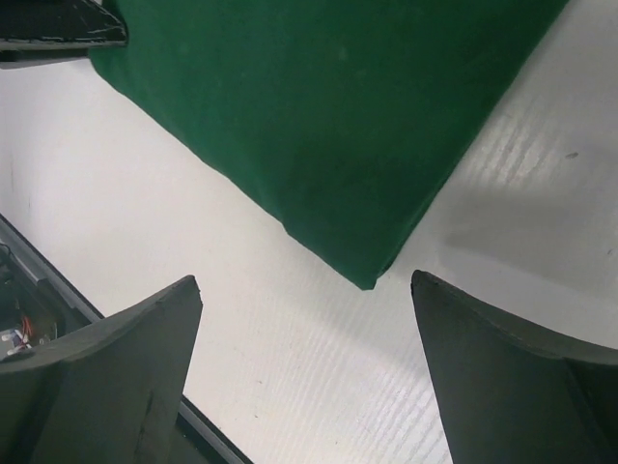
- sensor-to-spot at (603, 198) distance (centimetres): 13.6
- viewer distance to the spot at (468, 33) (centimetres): 13.6
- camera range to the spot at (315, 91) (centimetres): 17.5
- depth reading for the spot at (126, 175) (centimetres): 29.3
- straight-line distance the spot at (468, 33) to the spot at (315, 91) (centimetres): 6.8
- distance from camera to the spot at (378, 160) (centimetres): 16.7
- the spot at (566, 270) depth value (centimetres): 14.6
